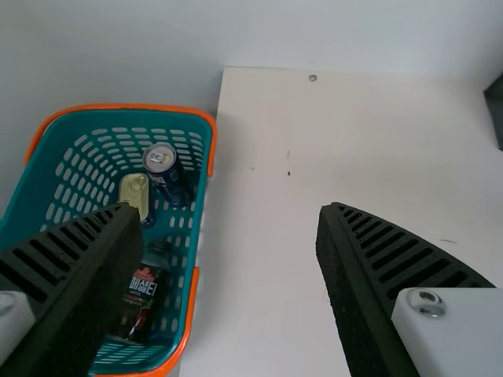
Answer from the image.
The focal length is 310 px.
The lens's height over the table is 0.438 m.
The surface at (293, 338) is 0.000 m above the table.
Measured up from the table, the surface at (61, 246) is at 0.349 m.
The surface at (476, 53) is 0.051 m above the table.
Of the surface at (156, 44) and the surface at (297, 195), the surface at (297, 195) is lower.
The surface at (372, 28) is 0.092 m above the table.
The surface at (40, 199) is 0.036 m above the table.
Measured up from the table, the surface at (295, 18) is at 0.106 m.
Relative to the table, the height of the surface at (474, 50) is 0.058 m.
